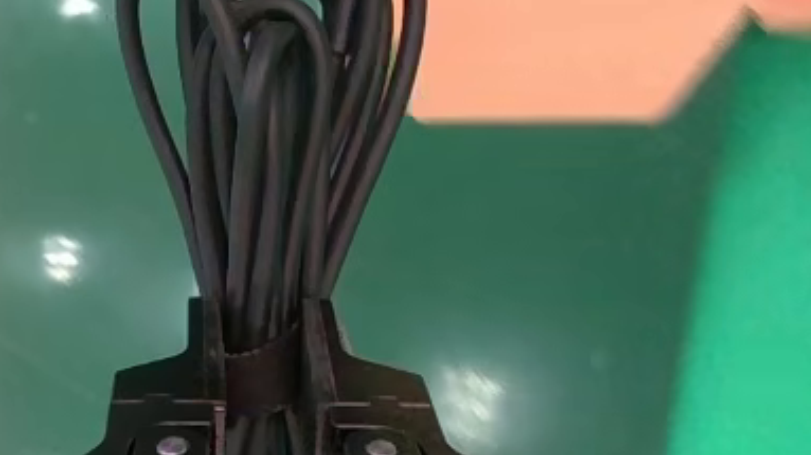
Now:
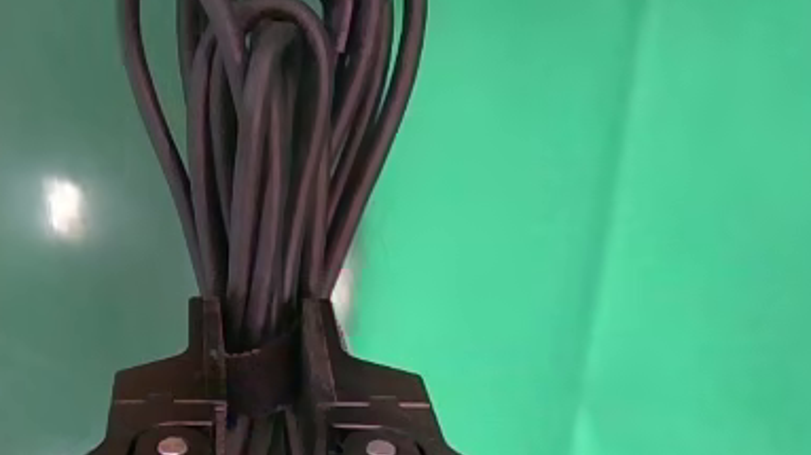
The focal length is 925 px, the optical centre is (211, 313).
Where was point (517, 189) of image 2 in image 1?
out of view
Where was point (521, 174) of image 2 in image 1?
out of view
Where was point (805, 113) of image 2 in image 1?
out of view
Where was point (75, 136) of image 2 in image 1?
hidden
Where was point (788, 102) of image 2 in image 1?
out of view
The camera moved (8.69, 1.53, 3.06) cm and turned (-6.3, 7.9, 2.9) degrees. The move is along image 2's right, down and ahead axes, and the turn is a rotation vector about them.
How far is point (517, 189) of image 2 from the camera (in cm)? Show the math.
Match in image 1: out of view, so can't triangulate
Estimated depth: about 36.1 cm
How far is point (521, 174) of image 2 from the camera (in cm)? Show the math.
Match in image 1: out of view, so can't triangulate
Estimated depth: about 35.9 cm
